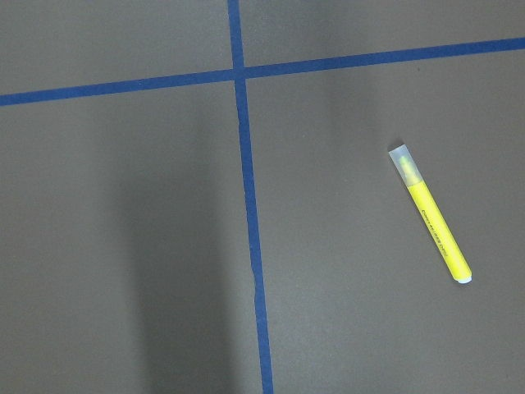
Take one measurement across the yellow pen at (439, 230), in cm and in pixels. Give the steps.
Physical span ≈ 13.5 cm
Edge pixels: (396, 148), (466, 282)
Span in pixels = √((466 - 396)² + (282 - 148)²) = 151 px
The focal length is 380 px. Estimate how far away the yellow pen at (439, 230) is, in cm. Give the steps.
Distance from the camera = focal length · physical span / span in pixels = 380 · 13.5 / 151 = 34.0 cm
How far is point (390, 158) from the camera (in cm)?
34.4
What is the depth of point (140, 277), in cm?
36.1
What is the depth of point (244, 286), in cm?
35.6
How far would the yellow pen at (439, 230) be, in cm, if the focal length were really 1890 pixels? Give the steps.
Distance from the camera = focal length · physical span / span in pixels = 1890 · 13.5 / 151 = 169.0 cm
